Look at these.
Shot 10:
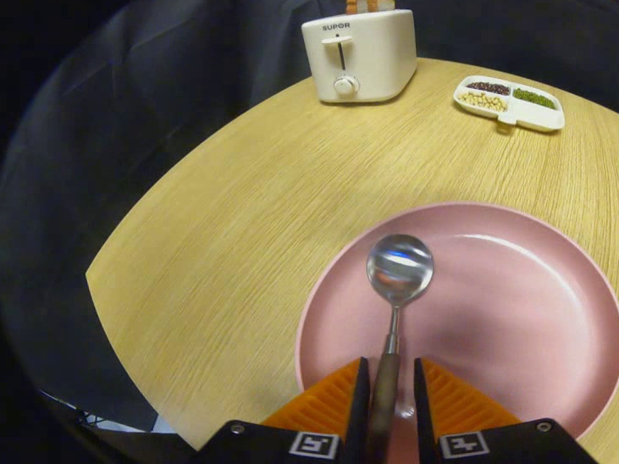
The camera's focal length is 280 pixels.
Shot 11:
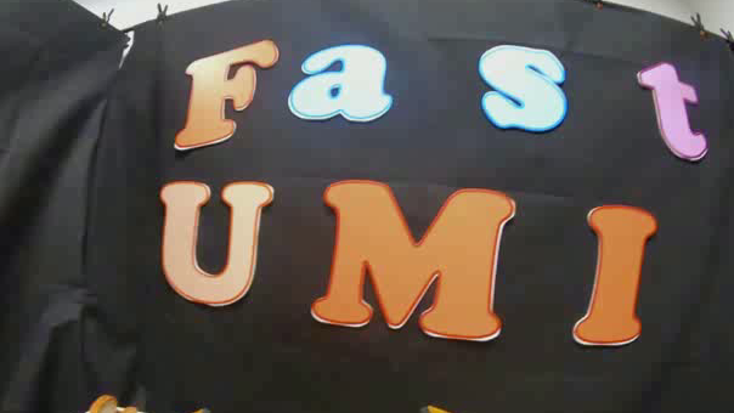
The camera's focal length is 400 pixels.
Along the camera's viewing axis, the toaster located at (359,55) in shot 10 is 28.5 centimeters out.
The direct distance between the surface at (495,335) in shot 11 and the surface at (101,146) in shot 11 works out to 113.7 centimeters.
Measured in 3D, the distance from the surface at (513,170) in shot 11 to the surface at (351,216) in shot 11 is 33.5 centimeters.
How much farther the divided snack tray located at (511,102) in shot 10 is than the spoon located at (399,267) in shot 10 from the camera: 10.8 centimeters.
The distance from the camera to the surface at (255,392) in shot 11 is 74.2 centimeters.
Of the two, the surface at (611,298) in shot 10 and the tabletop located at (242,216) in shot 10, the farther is the tabletop located at (242,216) in shot 10.
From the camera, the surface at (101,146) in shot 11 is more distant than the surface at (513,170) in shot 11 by 20.9 centimeters.
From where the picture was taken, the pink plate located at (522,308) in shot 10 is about 13.4 centimeters away.
